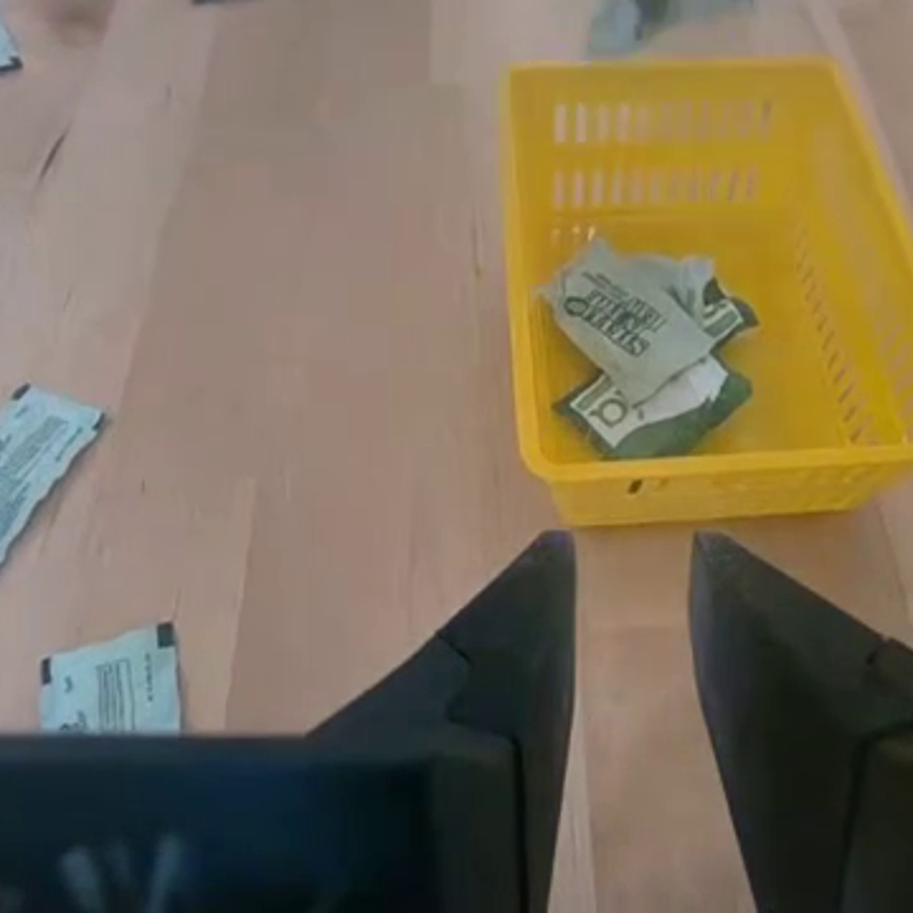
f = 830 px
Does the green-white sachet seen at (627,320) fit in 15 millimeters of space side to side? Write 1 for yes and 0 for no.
0
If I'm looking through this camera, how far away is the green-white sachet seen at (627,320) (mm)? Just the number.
261
